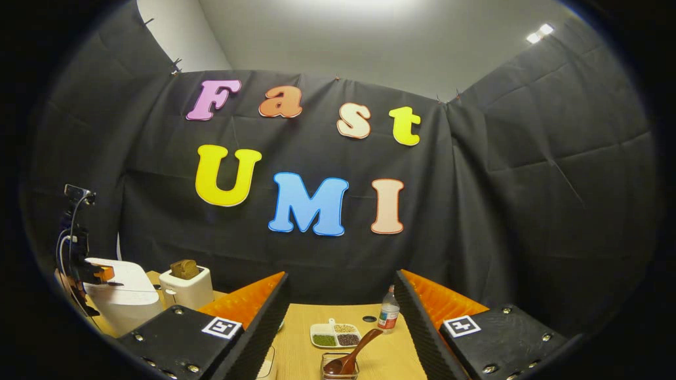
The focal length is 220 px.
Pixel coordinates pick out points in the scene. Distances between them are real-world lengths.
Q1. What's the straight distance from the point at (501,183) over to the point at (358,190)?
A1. 68.2 centimeters

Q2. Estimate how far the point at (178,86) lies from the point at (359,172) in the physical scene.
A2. 132.9 centimeters

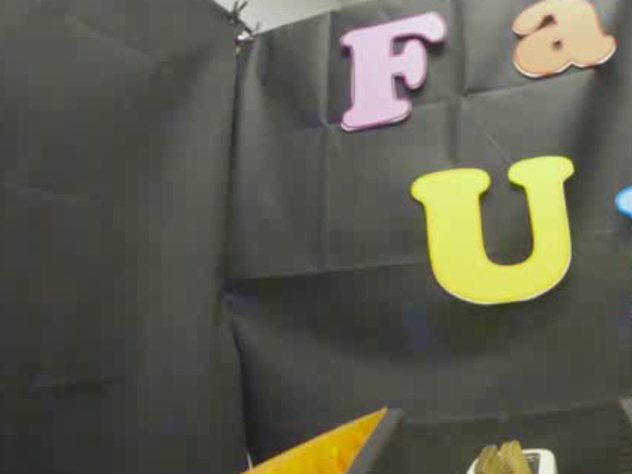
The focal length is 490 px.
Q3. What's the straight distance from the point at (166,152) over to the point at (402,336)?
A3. 79.8 centimeters

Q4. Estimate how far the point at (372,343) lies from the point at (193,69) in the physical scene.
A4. 101.0 centimeters

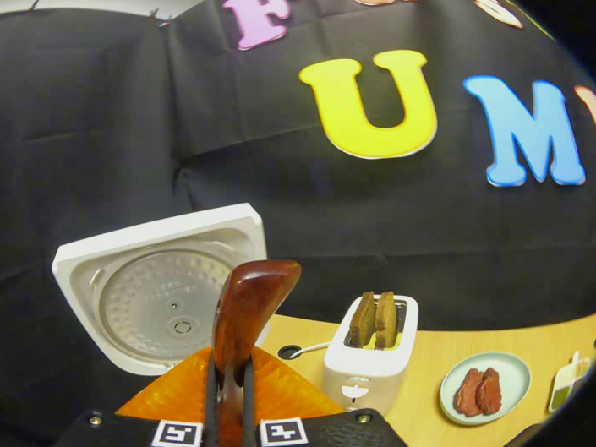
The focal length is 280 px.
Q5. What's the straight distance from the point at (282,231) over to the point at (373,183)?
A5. 31.2 centimeters

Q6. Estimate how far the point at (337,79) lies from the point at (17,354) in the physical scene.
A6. 138.2 centimeters

